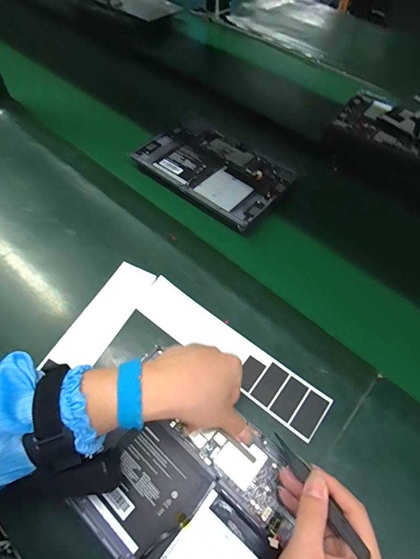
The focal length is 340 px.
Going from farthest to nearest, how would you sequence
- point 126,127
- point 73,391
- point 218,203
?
point 126,127 → point 218,203 → point 73,391

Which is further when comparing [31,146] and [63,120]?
[63,120]

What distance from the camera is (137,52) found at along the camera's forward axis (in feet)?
3.097

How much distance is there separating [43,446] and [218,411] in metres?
0.144

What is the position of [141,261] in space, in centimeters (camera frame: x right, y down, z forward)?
(-10.0, -2.6, 49.7)

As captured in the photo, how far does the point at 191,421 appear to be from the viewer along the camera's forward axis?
295 millimetres

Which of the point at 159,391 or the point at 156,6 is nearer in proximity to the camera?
the point at 159,391

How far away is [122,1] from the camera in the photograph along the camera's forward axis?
978 millimetres

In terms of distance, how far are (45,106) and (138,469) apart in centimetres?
69.9

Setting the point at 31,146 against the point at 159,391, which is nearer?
the point at 159,391

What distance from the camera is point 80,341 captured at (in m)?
0.428

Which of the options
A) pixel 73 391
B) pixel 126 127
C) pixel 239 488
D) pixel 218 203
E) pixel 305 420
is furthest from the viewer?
pixel 126 127

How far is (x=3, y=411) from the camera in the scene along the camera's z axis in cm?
24.0

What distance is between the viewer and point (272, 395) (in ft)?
1.310

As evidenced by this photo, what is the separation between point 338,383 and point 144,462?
23.5 centimetres

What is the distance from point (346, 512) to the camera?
263 mm

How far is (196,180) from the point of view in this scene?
572 mm

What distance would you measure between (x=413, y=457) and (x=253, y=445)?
17.7 cm

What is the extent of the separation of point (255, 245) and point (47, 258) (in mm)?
354

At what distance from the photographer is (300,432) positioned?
1.237 ft

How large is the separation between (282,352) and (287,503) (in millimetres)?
167

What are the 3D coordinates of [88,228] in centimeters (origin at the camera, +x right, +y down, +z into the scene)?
(-18.8, -7.8, 52.5)

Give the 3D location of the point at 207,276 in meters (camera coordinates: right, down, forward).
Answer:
(-0.004, -0.004, 0.492)
